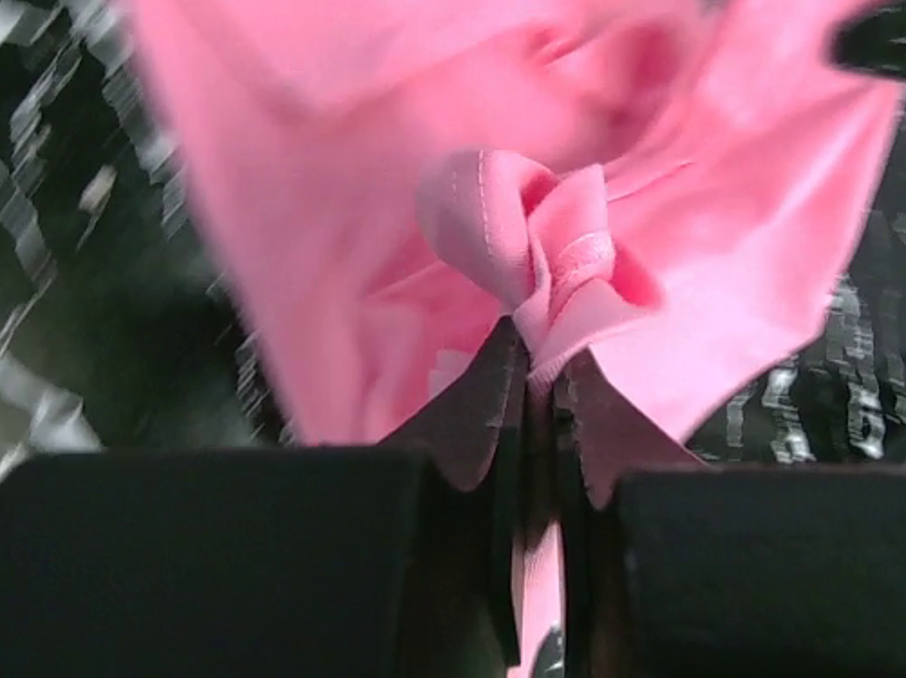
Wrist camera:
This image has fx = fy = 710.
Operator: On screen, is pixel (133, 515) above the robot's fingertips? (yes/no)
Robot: no
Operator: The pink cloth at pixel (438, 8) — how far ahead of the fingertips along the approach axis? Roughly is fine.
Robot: 6 inches
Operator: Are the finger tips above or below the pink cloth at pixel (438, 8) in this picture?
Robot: below
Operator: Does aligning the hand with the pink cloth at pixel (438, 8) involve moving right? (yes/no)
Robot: no
